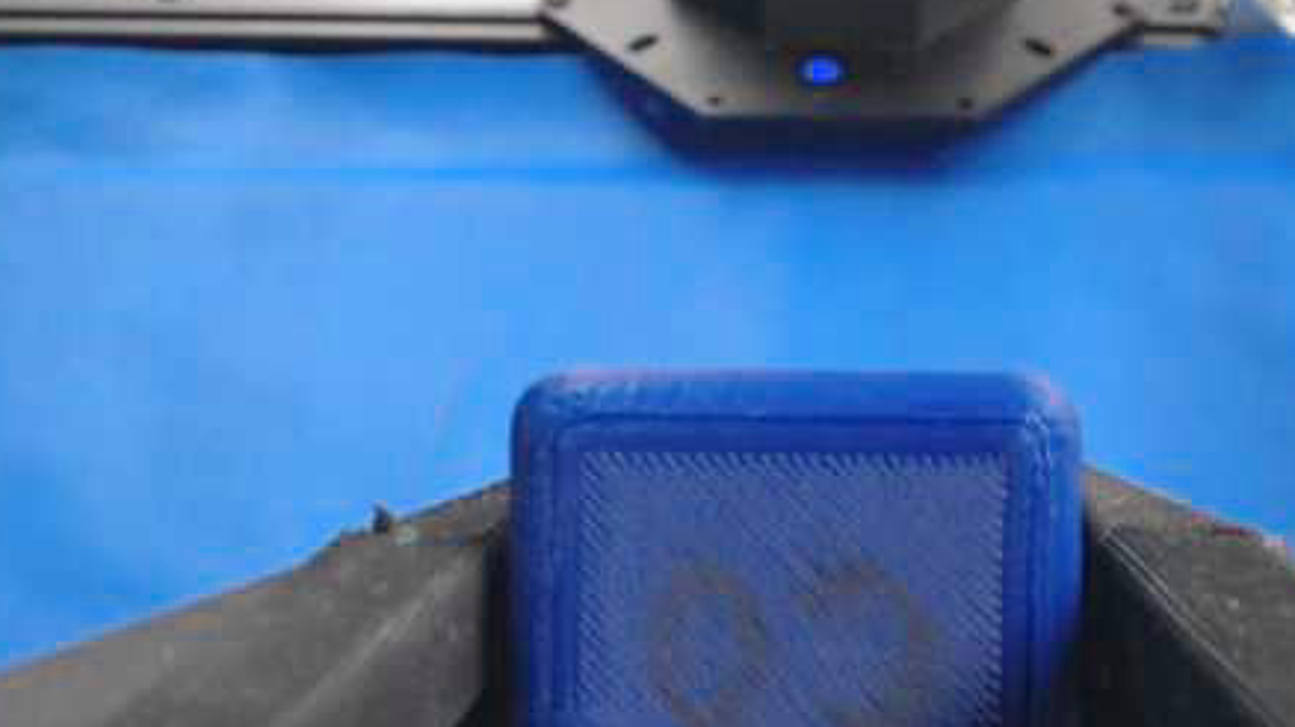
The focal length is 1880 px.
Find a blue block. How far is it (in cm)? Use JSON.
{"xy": [796, 642], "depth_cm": 13.8}
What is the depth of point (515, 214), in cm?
57.8
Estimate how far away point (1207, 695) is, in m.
0.114
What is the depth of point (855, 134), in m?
0.587
